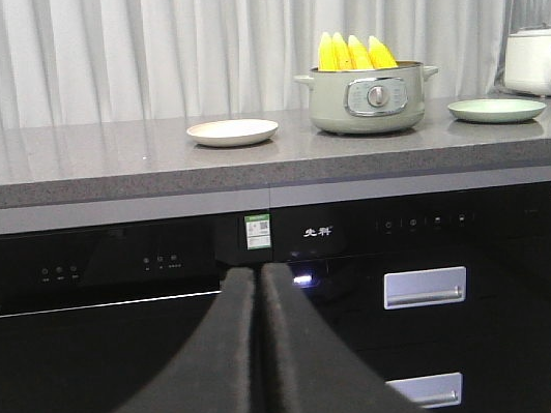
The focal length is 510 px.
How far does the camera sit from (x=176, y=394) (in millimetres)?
71

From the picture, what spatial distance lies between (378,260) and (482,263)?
0.676ft

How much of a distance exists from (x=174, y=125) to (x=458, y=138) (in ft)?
2.305

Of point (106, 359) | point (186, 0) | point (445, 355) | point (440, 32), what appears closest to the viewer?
point (106, 359)

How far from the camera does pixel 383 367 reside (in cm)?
107.3

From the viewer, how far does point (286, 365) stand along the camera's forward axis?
82 millimetres

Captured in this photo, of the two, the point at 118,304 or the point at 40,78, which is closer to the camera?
the point at 118,304

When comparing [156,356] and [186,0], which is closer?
[156,356]

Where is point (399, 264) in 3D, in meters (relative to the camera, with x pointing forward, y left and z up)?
(1.004, -0.234, -0.109)

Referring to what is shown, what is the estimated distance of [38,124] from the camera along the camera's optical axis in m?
1.429

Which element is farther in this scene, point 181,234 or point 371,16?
point 371,16

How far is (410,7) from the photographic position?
1461mm

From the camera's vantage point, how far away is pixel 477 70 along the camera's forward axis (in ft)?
5.083

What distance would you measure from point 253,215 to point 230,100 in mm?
651

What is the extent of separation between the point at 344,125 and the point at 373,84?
0.322ft

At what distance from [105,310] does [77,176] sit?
0.798 ft

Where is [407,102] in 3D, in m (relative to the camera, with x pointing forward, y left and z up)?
(1.012, -0.257, 0.202)

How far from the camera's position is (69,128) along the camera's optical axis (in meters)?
1.368

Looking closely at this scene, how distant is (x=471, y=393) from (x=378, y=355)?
0.230 meters

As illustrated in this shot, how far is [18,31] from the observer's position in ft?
4.411

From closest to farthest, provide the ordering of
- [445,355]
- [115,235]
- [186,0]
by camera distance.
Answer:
[115,235]
[445,355]
[186,0]

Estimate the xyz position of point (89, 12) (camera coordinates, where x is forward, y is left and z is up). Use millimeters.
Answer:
(1374, 508, 529)

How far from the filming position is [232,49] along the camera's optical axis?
56.77 inches
